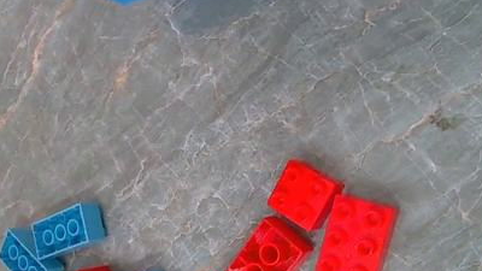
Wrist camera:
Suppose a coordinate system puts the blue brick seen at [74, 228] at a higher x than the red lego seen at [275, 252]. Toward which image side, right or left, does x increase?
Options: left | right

left

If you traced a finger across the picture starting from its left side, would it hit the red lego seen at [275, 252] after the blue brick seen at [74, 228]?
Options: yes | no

yes

